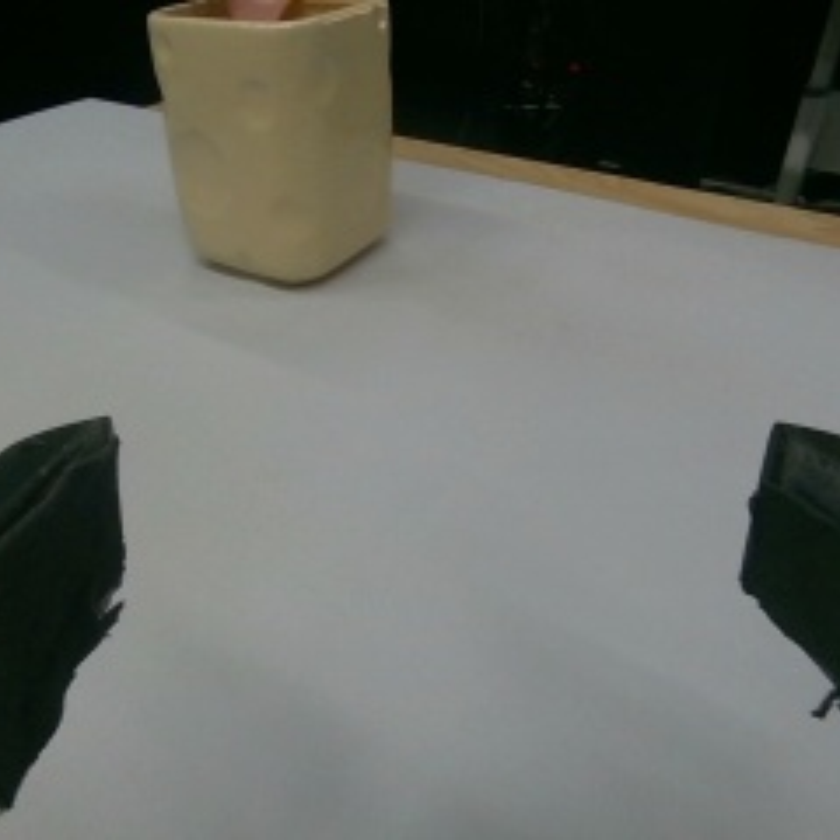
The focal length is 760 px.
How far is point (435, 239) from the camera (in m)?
0.388
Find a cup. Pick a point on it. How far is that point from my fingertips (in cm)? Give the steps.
Where the fingertips would meet: pixel (416, 463), depth ≈ 11.2 cm
Cup: pixel (278, 89), depth ≈ 29.2 cm
Ahead = object depth − fingertip depth = 29.2 − 11.2 = 18.0 cm
Right of the fingertips ≈ -3.9 cm
Down from the fingertips ≈ -13.3 cm
Distance = √(ahead² + right² + down²) = √(18.0² + (-3.9)² + (-13.3)²) = 22.7 cm
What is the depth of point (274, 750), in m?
0.171
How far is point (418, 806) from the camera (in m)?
0.159
